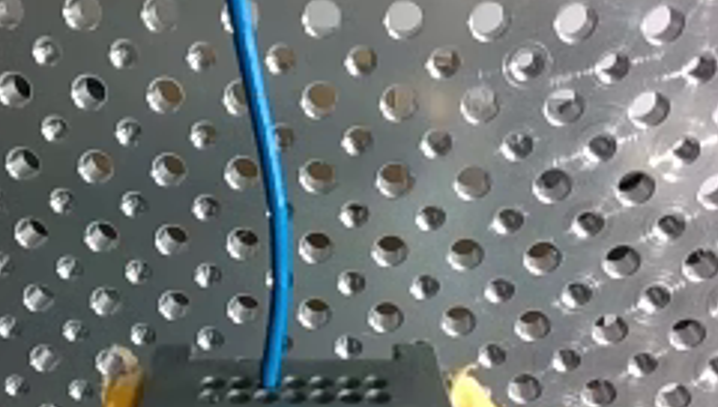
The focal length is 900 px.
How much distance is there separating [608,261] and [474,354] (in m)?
0.044

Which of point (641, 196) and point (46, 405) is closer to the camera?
point (641, 196)

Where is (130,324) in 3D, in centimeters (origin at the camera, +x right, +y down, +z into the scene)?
(-6.6, 3.5, 25.5)

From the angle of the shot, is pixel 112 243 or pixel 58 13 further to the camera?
pixel 112 243

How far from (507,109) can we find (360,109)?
0.036 metres

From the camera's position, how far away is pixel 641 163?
0.775 ft

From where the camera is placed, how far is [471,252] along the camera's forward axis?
250 millimetres

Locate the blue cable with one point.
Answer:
(270, 196)

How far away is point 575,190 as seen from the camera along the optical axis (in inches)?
9.40

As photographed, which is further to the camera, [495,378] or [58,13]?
[495,378]

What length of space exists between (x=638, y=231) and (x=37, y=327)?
0.170 meters

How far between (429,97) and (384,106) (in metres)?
0.011

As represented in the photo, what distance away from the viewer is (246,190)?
241 millimetres

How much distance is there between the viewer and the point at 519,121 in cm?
23.3

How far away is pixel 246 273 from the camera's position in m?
0.249

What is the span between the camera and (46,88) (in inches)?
9.17

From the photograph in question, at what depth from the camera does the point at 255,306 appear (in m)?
0.256

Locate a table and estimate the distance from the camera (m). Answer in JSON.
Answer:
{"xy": [656, 172], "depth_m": 0.237}

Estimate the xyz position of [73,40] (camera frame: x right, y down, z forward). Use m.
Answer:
(-0.073, -0.041, 0.229)
